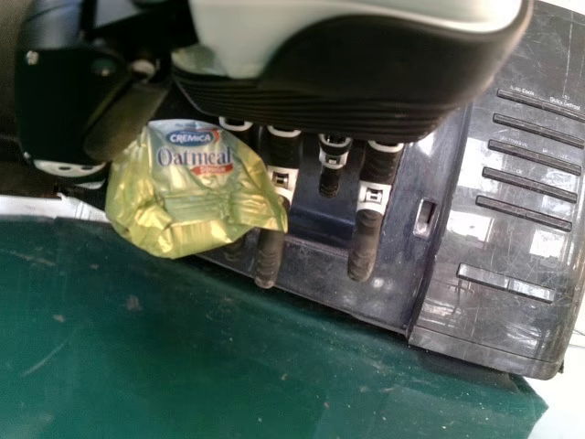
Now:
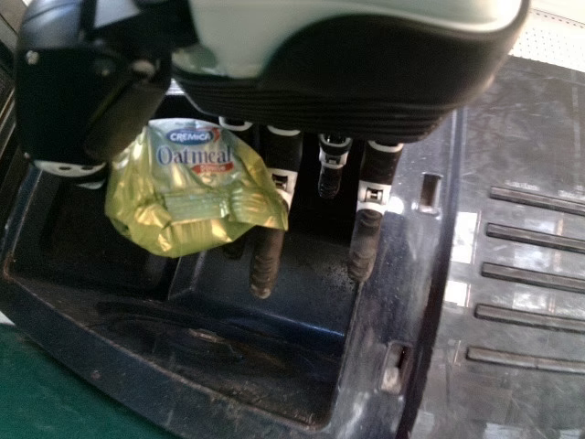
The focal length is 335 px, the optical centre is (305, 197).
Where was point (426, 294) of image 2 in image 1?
[450, 165]
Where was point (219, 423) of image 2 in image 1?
[292, 265]
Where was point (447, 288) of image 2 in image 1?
[465, 153]
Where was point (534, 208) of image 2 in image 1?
[529, 105]
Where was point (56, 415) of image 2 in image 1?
[154, 269]
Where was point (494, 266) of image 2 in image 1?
[498, 141]
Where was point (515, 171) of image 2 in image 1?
[518, 79]
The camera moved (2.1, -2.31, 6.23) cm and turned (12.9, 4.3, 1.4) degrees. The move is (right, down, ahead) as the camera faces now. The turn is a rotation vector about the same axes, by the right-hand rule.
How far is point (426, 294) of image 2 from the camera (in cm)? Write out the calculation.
Match in image 1: (450, 165)
Lens distortion: too large to triangulate
Estimated depth ~ 15.4 cm
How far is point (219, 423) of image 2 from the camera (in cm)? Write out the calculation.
Match in image 1: (292, 265)
Lens distortion: too large to triangulate
Estimated depth ~ 14.7 cm
